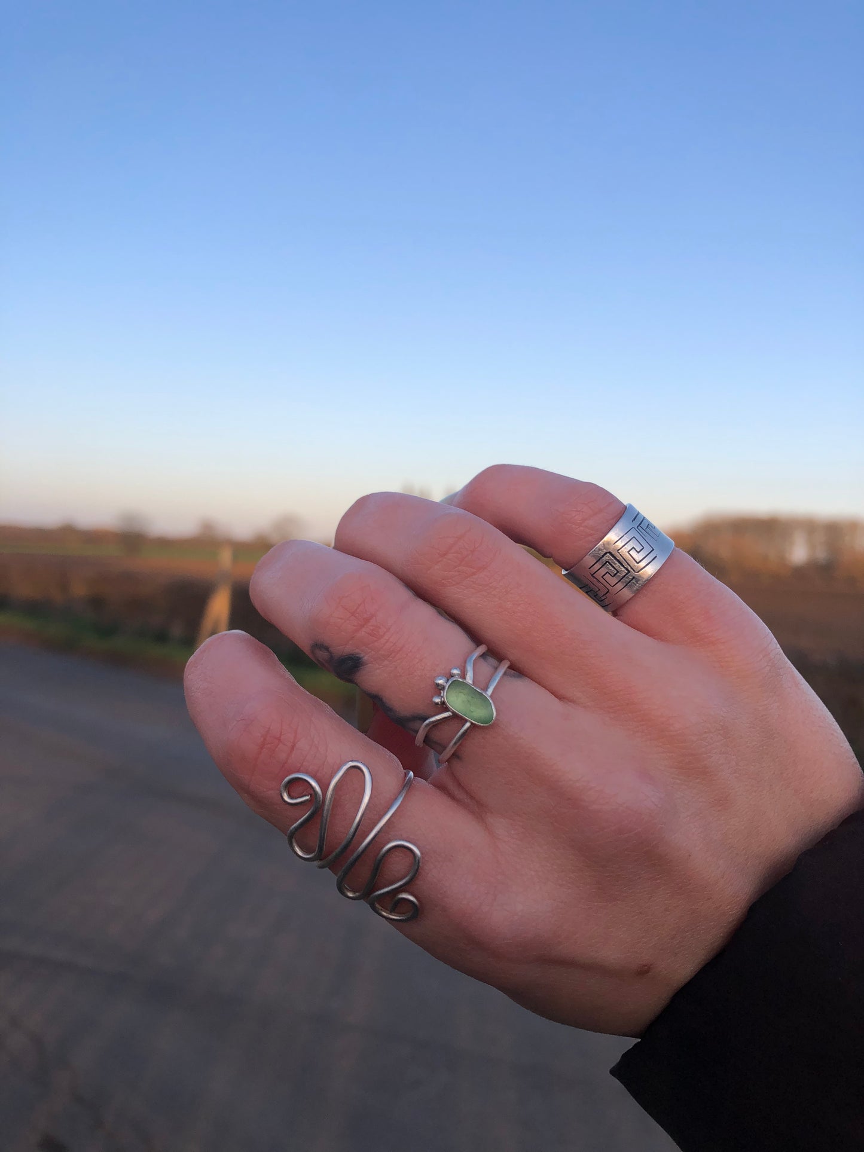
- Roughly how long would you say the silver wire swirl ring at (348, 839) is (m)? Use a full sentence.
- End to end, the silver wire swirl ring at (348, 839) spans about 0.025 metres.
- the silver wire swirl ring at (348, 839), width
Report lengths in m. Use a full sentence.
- The silver wire swirl ring at (348, 839) is approximately 0.017 metres in width.
